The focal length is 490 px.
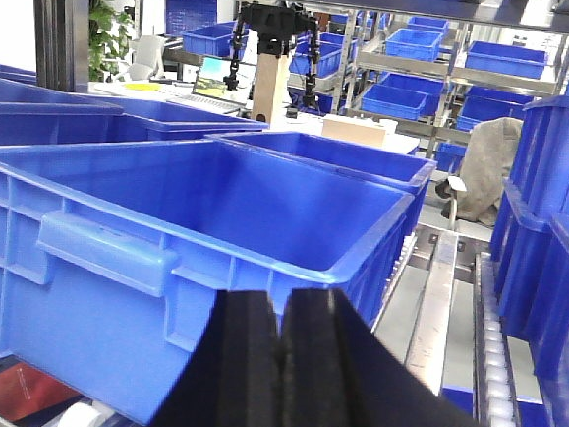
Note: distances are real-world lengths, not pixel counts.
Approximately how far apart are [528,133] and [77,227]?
0.880 meters

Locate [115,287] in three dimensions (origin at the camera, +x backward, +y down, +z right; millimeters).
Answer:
(-322, 49, -112)

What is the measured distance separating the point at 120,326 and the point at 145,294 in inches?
1.49

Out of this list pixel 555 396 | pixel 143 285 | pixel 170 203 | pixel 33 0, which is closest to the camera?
pixel 143 285

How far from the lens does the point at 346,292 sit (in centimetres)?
32.5

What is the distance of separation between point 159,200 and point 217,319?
520 millimetres

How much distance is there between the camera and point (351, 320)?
0.333 ft

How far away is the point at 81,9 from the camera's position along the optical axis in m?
1.055

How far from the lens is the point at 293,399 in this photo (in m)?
0.079

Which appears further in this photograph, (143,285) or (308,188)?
(308,188)

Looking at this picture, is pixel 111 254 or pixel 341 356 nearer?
pixel 341 356

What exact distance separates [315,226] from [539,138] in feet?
1.260

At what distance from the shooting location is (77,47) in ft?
3.530

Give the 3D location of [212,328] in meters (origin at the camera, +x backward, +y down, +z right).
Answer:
(-0.099, 0.023, -0.015)

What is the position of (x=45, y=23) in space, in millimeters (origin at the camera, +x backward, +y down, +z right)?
(-1037, -415, -520)

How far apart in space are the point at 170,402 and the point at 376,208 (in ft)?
1.912

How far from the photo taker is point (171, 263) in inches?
11.41

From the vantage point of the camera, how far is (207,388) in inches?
3.20

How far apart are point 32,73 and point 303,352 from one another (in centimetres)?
130.3

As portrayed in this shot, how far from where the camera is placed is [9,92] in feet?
2.735

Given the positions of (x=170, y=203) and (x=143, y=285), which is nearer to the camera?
(x=143, y=285)

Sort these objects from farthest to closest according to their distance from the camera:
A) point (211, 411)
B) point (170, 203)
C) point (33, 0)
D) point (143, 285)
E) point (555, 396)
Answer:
point (33, 0), point (170, 203), point (555, 396), point (143, 285), point (211, 411)

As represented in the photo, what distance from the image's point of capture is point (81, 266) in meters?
0.306
